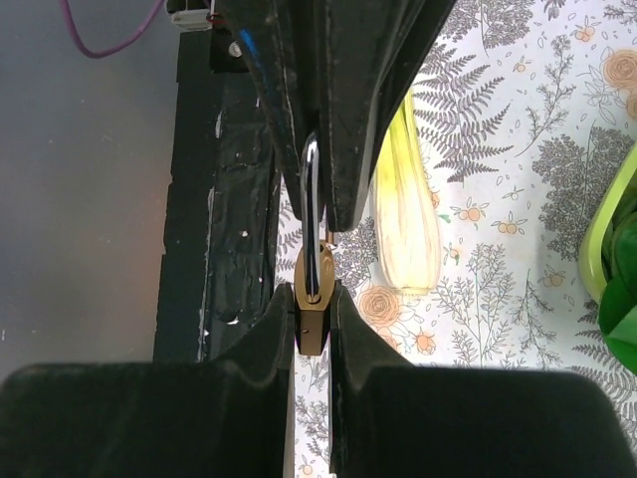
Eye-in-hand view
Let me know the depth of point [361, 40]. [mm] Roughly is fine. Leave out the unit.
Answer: 64
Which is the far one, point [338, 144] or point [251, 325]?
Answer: point [251, 325]
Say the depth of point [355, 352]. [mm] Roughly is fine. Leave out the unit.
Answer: 85
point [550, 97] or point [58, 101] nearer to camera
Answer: point [550, 97]
